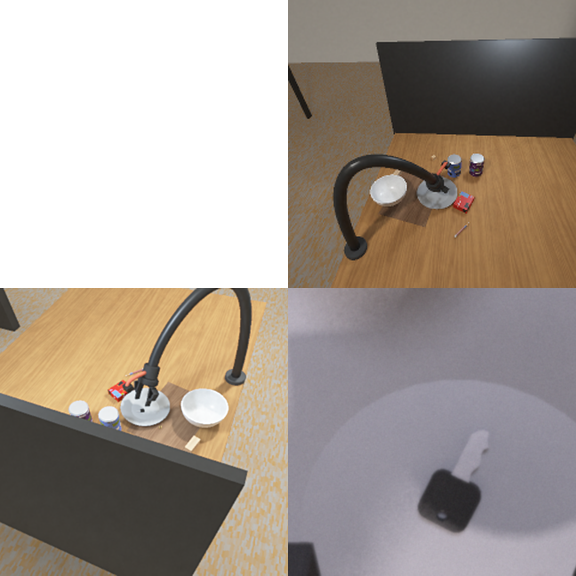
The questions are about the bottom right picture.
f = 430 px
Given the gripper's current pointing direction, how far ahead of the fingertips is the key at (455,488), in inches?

1.6 inches

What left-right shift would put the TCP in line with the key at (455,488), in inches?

right 0.3 inches

